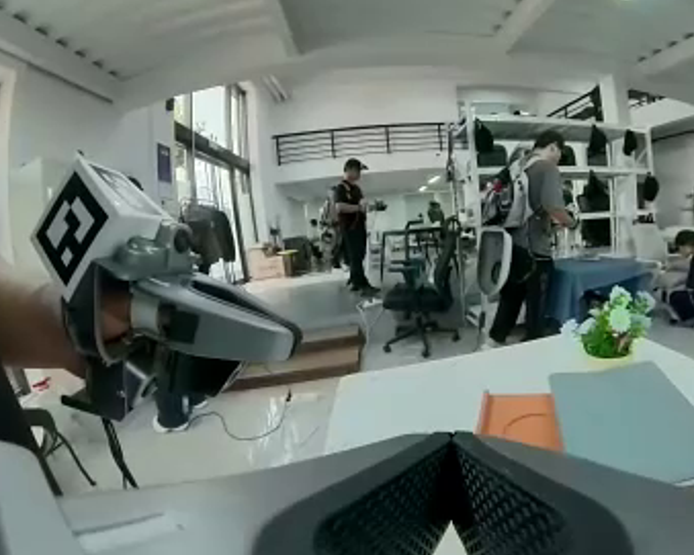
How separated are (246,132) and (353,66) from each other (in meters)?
5.497

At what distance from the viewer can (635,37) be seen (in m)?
1.745

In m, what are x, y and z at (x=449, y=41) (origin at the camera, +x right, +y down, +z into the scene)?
(0.798, -2.246, 2.418)

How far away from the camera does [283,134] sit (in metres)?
7.813

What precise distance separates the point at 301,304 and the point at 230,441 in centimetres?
242.7

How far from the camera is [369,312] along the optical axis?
9.829 ft

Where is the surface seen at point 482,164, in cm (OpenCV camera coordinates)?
(100.0, -89.8, 216.3)

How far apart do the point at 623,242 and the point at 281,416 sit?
366.9cm

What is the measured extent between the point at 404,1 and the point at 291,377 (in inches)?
122.32

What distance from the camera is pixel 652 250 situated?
1885 millimetres

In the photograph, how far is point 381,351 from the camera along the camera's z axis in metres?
2.673

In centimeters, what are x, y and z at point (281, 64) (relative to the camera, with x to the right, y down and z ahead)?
(-69.6, -187.7, 260.1)

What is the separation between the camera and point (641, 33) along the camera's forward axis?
65.02 inches

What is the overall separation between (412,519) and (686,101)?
17.939ft

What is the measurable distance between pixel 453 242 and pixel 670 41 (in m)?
3.323

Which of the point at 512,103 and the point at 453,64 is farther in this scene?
the point at 512,103

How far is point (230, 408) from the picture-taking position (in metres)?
2.185

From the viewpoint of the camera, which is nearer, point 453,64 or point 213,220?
point 453,64

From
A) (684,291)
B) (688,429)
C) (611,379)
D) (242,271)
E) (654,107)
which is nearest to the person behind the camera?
(688,429)

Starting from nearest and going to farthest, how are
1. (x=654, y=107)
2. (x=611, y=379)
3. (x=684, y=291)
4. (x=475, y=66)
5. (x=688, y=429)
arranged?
(x=688, y=429) < (x=611, y=379) < (x=684, y=291) < (x=475, y=66) < (x=654, y=107)

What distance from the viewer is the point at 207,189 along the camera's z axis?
221.96 inches

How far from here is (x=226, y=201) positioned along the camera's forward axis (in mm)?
6367
